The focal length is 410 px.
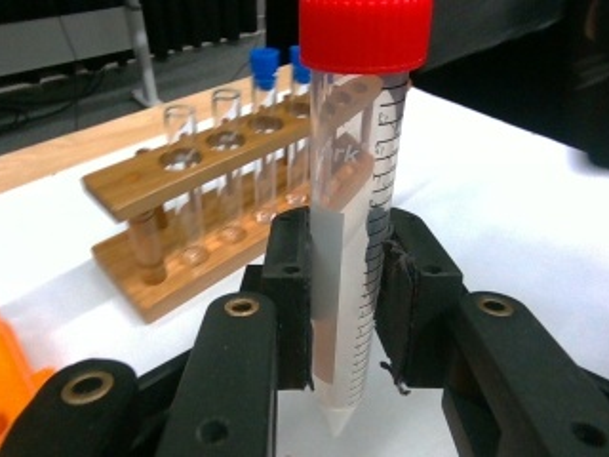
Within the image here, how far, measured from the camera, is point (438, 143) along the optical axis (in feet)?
1.376

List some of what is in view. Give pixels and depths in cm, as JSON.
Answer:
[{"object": "red-capped tube", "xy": [354, 218], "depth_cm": 7.0}]

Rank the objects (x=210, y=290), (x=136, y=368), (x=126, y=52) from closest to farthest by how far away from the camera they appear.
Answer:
(x=136, y=368), (x=210, y=290), (x=126, y=52)

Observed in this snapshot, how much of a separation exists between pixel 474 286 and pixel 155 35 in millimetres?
2306

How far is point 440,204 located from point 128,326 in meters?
0.250

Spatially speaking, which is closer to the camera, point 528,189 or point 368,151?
point 368,151

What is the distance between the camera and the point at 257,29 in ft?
8.526

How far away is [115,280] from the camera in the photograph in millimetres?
250

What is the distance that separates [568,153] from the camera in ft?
1.370

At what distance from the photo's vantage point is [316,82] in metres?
0.064

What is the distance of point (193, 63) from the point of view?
7.237 ft

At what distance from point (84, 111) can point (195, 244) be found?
181.2 centimetres

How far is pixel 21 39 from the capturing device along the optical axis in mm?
1387

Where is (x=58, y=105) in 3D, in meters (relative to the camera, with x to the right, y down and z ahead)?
(-1.066, -0.532, 1.778)

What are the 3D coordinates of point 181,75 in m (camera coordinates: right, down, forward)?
(-0.620, -0.774, 2.083)

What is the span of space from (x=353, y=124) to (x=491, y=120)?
1.527 ft

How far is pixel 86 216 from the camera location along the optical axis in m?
0.309

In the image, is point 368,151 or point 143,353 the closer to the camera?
point 368,151
